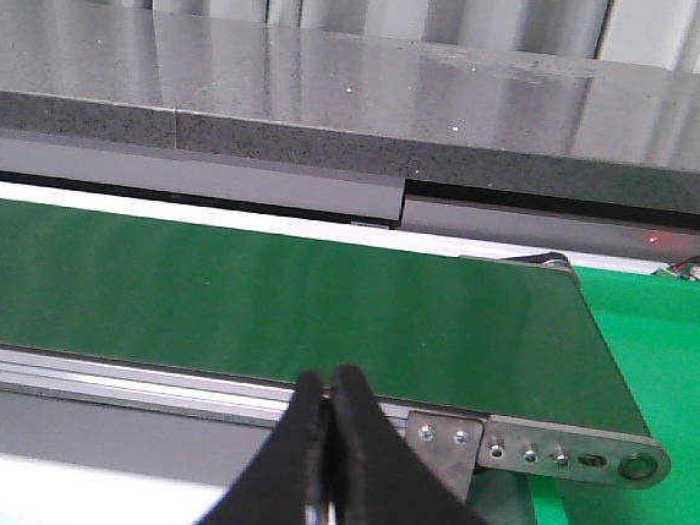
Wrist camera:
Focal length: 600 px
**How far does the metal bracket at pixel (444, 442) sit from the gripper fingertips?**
Approx. 0.178 m.

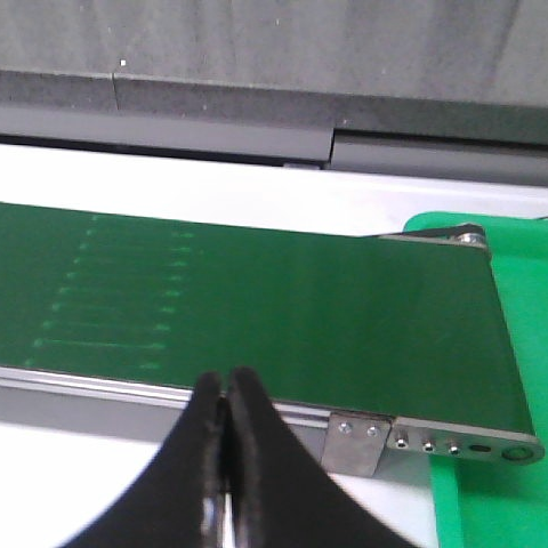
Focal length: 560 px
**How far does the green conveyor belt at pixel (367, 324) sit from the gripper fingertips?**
Approx. 0.259 m.

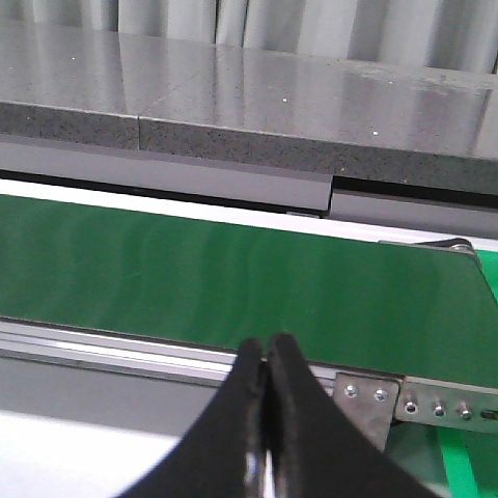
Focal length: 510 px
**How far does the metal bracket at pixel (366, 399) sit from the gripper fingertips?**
Approx. 0.178 m.

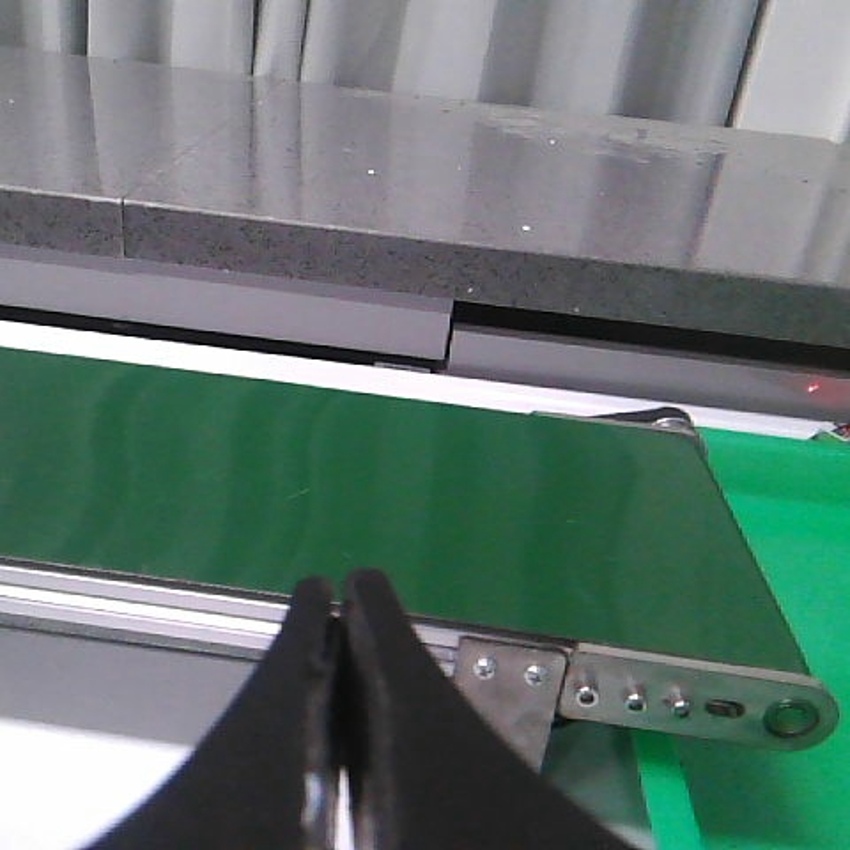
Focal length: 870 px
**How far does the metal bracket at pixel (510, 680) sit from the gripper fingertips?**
Approx. 0.178 m.

